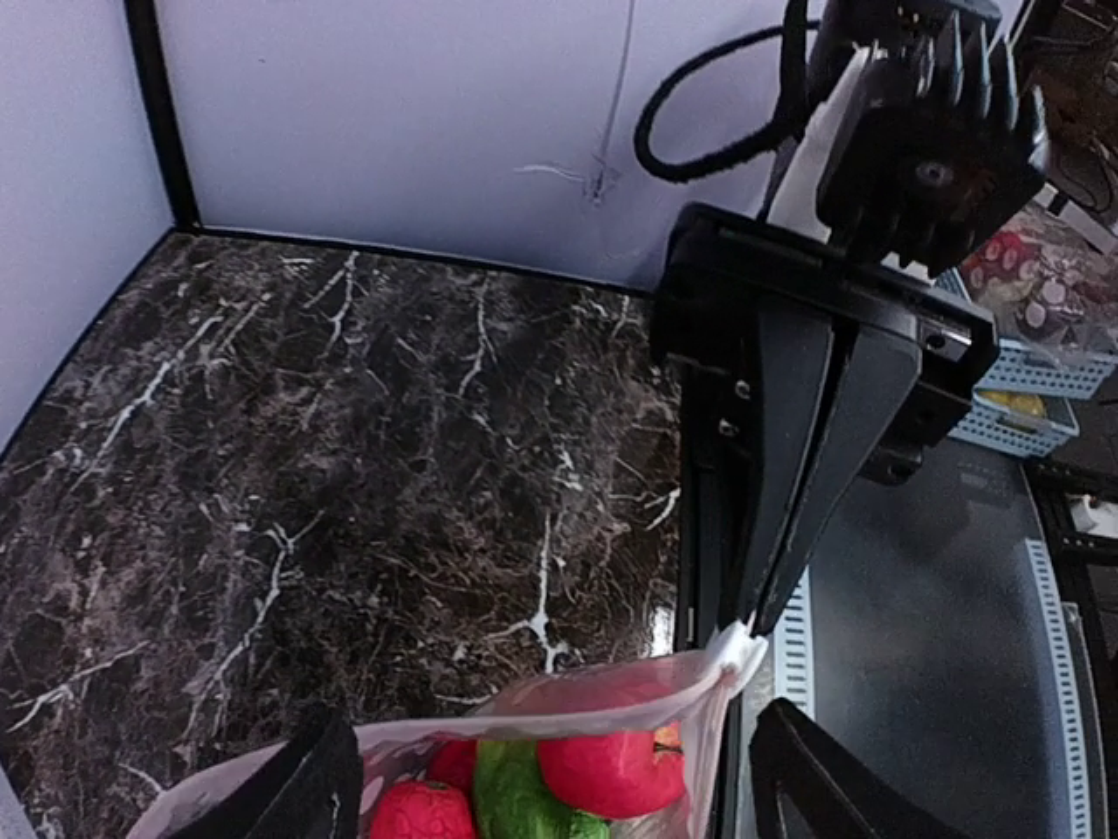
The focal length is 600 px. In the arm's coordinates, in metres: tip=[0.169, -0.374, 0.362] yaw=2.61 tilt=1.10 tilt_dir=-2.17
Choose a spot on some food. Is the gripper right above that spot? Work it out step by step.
Food: pixel (514, 804)
Where the gripper would land: (499, 801)
Offset right in the picture ~ 0.008 m
Offset up in the picture ~ -0.001 m
Picture right, in the arm's axes = (cos(yaw), sin(yaw)) = (cos(2.61), sin(2.61)) = (-0.862, 0.507)
Picture up, in the arm's axes = (-sin(yaw), cos(yaw)) = (-0.507, -0.862)
Move = offset right * picture right + offset up * picture up = 0.008 * (-0.862, 0.507) + (-0.001) * (-0.507, -0.862) = (-0.006, 0.005) m
New position = tip + move = (0.169, -0.374) + (-0.006, 0.005) = (0.163, -0.369) m
Length of the move = sqrt((-0.006)**2 + 0.005**2) = 0.008 m
Lined up (within 0.02 m)? 0.008 < 0.02, so yes
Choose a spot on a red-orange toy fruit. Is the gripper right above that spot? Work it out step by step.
Red-orange toy fruit: pixel (416, 808)
Where the gripper would land: (499, 801)
Offset right in the picture ~ -0.044 m
Offset up in the picture ~ -0.006 m
Picture right, in the arm's axes = (cos(yaw), sin(yaw)) = (cos(2.61), sin(2.61)) = (-0.862, 0.507)
Picture up, in the arm's axes = (-sin(yaw), cos(yaw)) = (-0.507, -0.862)
Move = offset right * picture right + offset up * picture up = -0.044 * (-0.862, 0.507) + (-0.006) * (-0.507, -0.862) = (0.041, -0.017) m
New position = tip + move = (0.169, -0.374) + (0.041, -0.017) = (0.210, -0.391) m
Length of the move = sqrt(0.041**2 + (-0.017)**2) = 0.044 m
Lined up (within 0.02 m)? 0.044 >= 0.02, so no
